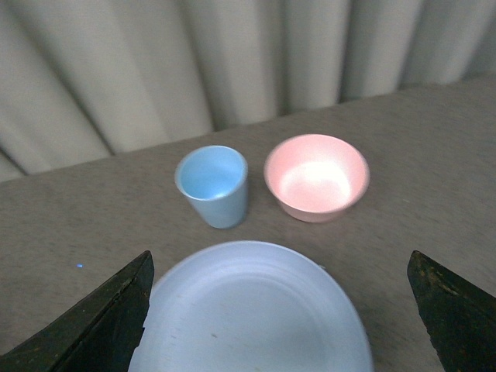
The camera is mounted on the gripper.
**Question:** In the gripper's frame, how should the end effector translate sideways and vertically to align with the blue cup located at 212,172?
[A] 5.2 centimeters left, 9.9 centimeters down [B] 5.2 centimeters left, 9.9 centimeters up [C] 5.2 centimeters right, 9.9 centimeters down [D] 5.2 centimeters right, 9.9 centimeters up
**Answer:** A

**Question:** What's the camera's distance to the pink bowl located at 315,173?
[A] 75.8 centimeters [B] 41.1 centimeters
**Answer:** B

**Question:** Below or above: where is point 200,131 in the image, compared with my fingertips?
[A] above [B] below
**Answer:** A

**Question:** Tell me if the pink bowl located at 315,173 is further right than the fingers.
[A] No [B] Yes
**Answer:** B

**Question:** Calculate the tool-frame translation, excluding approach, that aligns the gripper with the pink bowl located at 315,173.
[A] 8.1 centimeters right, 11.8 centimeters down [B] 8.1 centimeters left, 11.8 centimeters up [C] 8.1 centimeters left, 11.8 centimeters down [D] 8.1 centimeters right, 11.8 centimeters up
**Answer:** A

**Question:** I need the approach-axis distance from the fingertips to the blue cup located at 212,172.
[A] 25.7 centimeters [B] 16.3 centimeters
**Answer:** A

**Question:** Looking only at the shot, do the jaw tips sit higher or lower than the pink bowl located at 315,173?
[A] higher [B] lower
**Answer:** B

